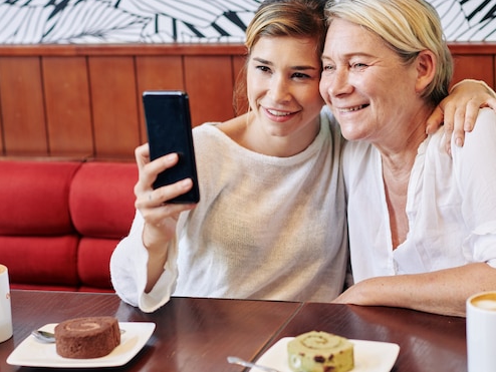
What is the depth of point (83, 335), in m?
1.379
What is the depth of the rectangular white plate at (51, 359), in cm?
138.6
